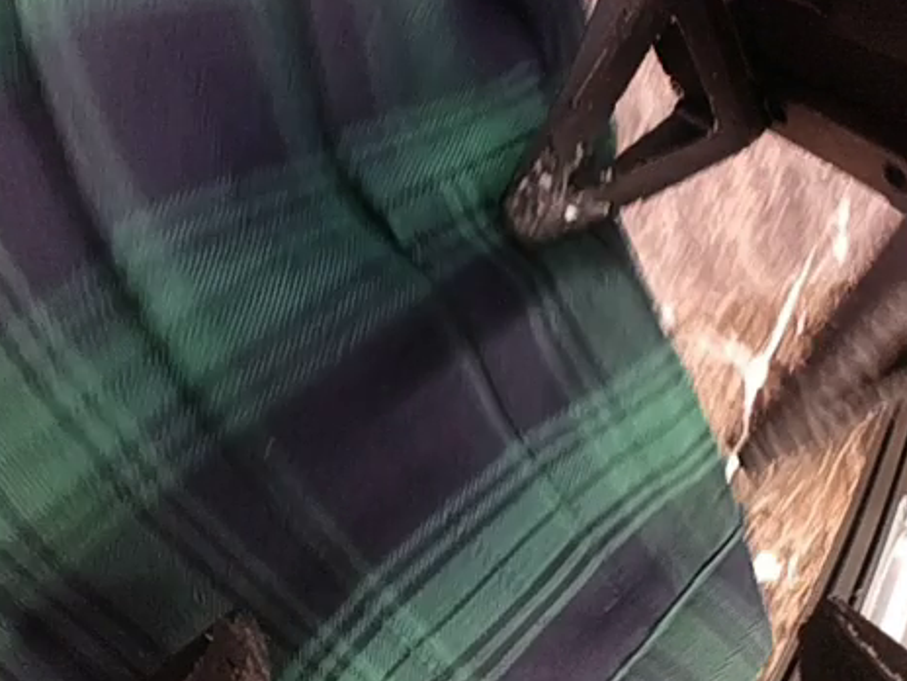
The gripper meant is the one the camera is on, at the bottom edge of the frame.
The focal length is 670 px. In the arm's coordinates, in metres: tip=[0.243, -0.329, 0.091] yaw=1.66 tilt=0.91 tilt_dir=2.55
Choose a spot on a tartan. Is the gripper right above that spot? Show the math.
Tartan: at (245, 359)
Going straight down, the gripper lands at: (378, 593)
Error right in the picture ≈ -0.031 m
Error up in the picture ≈ 0.049 m
Picture right, in the arm's axes = (cos(yaw), sin(yaw)) = (cos(1.66), sin(1.66)) = (-0.089, 0.996)
Picture up, in the arm's axes = (-sin(yaw), cos(yaw)) = (-0.996, -0.089)
Move = error right × picture right + error up × picture up = -0.031 × (-0.089, 0.996) + 0.049 × (-0.996, -0.089) = (-0.046, -0.035) m
New position = tip + move = (0.243, -0.329) + (-0.046, -0.035) = (0.197, -0.364) m
Length of the move = √((-0.046)² + (-0.035)²) = 0.058 m
Lined up (within 0.02 m)? 0.058 ≥ 0.02, so no
